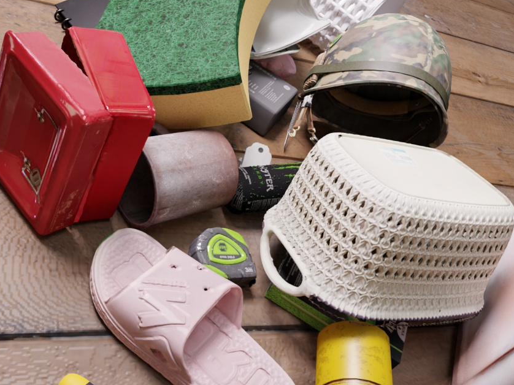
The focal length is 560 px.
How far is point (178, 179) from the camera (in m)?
0.54
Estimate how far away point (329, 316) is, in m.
0.59
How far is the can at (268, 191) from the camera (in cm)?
65.5
